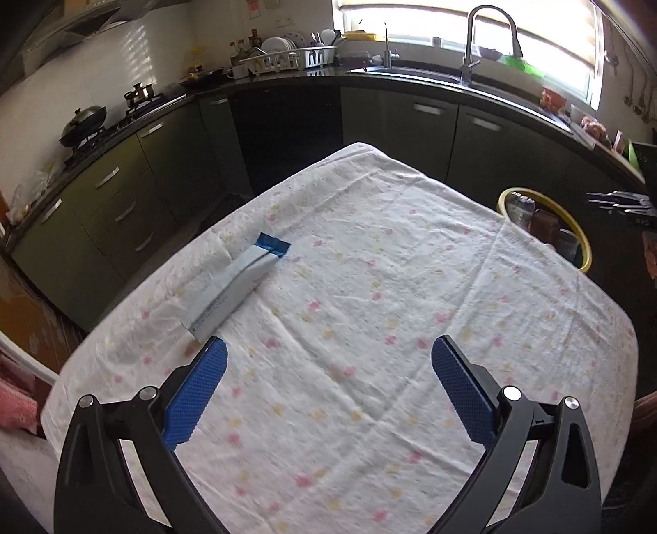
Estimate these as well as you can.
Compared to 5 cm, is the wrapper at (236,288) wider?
no
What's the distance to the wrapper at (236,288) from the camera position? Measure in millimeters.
210
